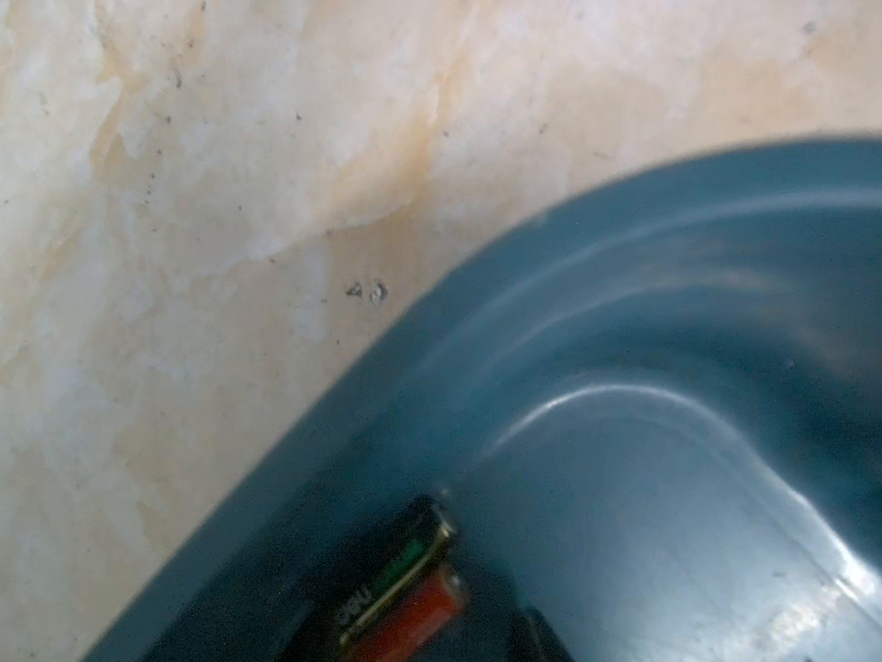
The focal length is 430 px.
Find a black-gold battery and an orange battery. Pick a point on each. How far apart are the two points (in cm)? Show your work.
Black-gold battery: at (430, 533), depth: about 10.0 cm
Orange battery: at (434, 600), depth: about 9.8 cm
Offset across the image: about 1.4 cm
Depth offset = 10.0 - 9.8 = 0.2 cm
Distance = sqrt(offset across the image^2 + depth offset^2) = sqrt(1.4^2 + 0.2^2) = 1.4 cm
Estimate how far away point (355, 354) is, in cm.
11.4
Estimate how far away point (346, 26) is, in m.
0.115
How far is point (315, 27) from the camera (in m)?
0.116
